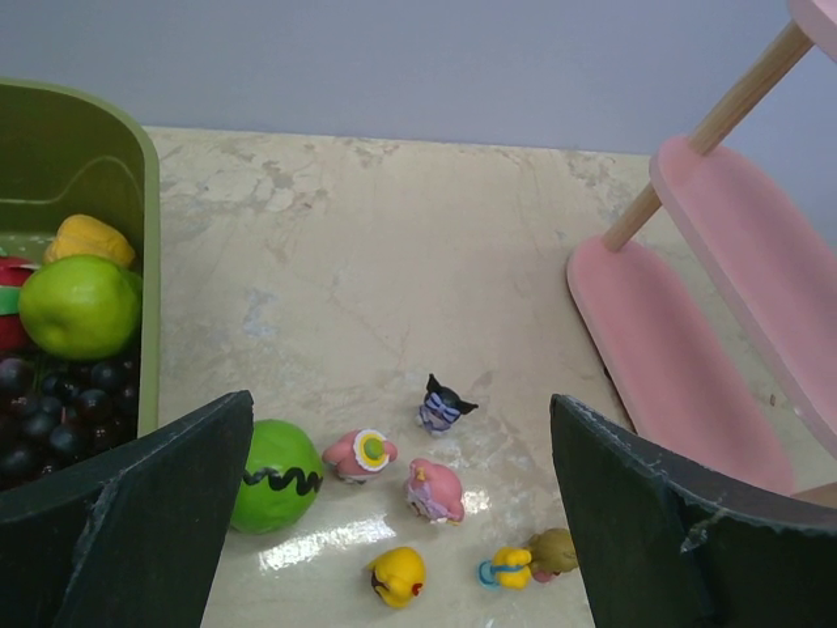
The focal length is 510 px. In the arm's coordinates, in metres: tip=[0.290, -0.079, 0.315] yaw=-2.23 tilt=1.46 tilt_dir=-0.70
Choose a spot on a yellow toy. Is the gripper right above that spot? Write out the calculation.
Yellow toy: at (399, 575)
Going straight down, the gripper lands at: (295, 571)
Offset right in the picture ~ 0.068 m
Offset up in the picture ~ -0.008 m
Picture right, in the arm's axes = (cos(yaw), sin(yaw)) = (cos(-2.23), sin(-2.23)) = (-0.612, -0.790)
Picture up, in the arm's axes = (-sin(yaw), cos(yaw)) = (0.790, -0.612)
Move = offset right * picture right + offset up * picture up = 0.068 * (-0.612, -0.790) + (-0.008) * (0.790, -0.612) = (-0.048, -0.049) m
Goal = tip + move = (0.290, -0.079) + (-0.048, -0.049) = (0.242, -0.128) m
Length of the move = sqrt((-0.048)**2 + (-0.049)**2) = 0.069 m
Lined up (within 0.02 m)? 0.069 >= 0.02, so no
